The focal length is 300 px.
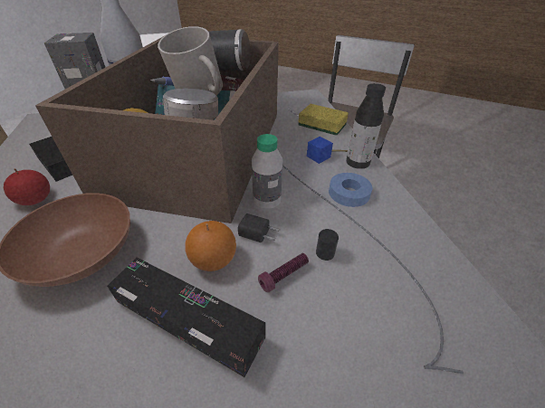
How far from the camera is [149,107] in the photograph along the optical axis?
62.9cm

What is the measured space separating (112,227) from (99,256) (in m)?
0.05

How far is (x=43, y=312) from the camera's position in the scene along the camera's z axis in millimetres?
356

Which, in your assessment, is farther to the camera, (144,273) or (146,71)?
(146,71)

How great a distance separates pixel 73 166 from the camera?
0.46 meters

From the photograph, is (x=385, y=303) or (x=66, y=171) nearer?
(x=385, y=303)

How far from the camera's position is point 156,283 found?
0.34 m

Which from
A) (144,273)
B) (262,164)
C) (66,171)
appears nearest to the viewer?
(144,273)

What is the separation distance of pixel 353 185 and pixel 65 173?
52.9 cm

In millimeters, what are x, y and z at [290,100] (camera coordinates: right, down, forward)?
(48, -283, 815)

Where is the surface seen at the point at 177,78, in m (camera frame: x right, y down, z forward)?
(-0.166, -0.221, 0.518)

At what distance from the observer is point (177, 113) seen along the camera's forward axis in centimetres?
44.5

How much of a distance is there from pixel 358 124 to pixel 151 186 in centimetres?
36.5

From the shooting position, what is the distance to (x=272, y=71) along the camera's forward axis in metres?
0.62

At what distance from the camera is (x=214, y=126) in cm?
35.8

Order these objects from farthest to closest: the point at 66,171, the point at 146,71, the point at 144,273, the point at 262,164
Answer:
the point at 146,71
the point at 66,171
the point at 262,164
the point at 144,273

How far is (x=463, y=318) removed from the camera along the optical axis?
36.0 cm

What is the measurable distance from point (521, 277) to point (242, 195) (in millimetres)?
1685

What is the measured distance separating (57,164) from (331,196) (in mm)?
493

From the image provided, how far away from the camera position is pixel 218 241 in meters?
0.37

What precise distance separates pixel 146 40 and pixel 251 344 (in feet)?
6.25

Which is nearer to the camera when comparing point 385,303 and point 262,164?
point 385,303

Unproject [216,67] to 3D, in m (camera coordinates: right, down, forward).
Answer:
(-0.102, -0.250, 0.541)
